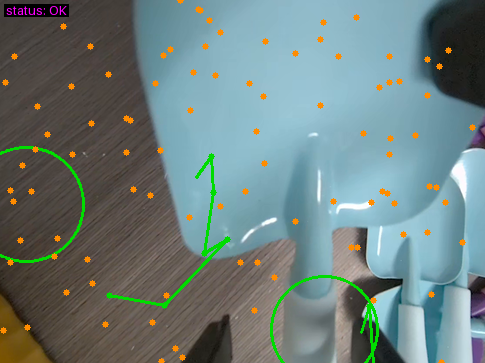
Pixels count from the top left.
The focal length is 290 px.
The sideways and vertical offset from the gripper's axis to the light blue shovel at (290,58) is 1mm to the right and 81mm up.
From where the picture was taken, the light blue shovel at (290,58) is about 62mm away.
